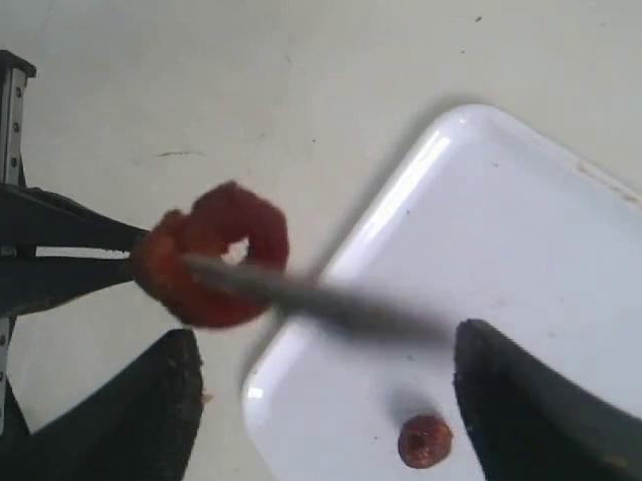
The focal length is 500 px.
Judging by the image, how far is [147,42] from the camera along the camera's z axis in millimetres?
494

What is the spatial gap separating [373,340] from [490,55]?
0.18 m

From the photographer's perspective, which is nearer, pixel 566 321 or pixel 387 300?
pixel 566 321

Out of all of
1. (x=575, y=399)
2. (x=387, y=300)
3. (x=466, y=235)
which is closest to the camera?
(x=575, y=399)

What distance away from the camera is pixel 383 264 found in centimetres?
30.9

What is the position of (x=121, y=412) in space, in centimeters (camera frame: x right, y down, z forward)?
(-3.2, 2.8, 8.2)

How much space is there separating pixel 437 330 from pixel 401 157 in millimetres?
106

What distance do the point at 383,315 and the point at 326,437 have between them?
0.09m

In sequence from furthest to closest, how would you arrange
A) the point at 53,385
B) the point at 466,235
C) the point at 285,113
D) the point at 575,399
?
1. the point at 53,385
2. the point at 285,113
3. the point at 466,235
4. the point at 575,399

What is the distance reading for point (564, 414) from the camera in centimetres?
7.8

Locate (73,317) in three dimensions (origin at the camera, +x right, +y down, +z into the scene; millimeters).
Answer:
(-253, 78, 519)

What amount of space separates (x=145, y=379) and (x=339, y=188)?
254 mm

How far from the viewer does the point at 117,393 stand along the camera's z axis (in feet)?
0.29

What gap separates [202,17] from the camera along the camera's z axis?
0.45 m

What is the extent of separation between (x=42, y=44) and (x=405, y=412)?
642mm

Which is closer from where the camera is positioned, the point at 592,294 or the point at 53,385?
the point at 592,294

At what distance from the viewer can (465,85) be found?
29.0 centimetres

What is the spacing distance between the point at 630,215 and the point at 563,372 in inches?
3.18

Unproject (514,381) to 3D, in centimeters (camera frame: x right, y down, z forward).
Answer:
(3.4, 2.4, 8.8)

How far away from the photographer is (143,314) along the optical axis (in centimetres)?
44.9

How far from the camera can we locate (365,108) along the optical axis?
330 millimetres

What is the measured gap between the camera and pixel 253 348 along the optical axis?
0.36 metres

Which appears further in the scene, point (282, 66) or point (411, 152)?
point (282, 66)
